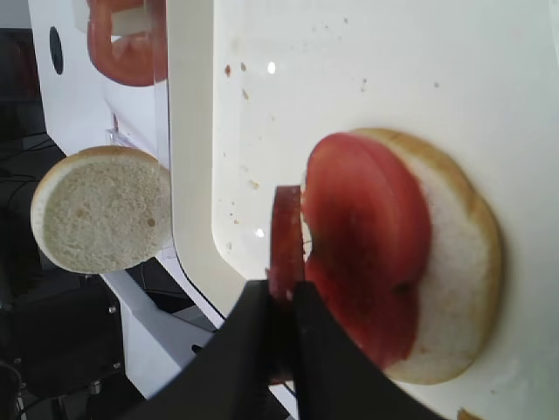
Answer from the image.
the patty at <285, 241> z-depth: 114 millimeters
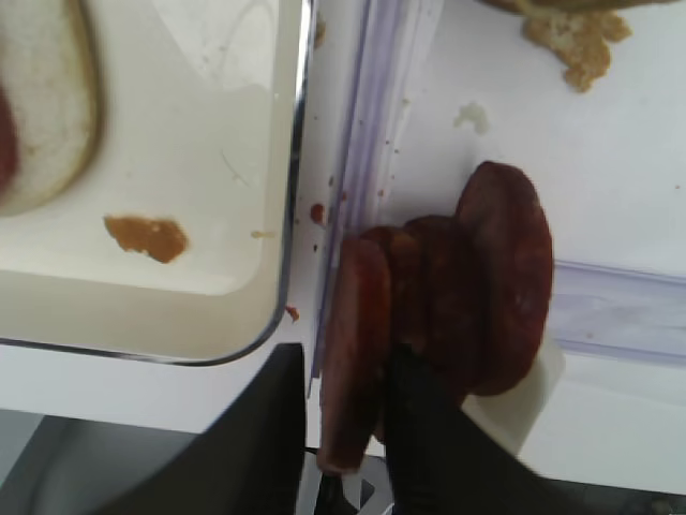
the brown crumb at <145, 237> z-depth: 170 millimeters
